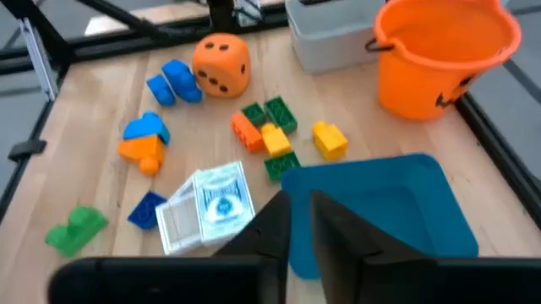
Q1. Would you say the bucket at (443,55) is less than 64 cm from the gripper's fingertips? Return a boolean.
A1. true

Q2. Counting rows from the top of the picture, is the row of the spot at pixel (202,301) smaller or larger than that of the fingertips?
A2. larger

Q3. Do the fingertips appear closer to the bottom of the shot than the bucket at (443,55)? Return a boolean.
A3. true

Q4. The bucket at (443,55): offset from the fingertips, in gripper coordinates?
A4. 26.2 cm to the right / 5.2 cm up / 36.2 cm forward

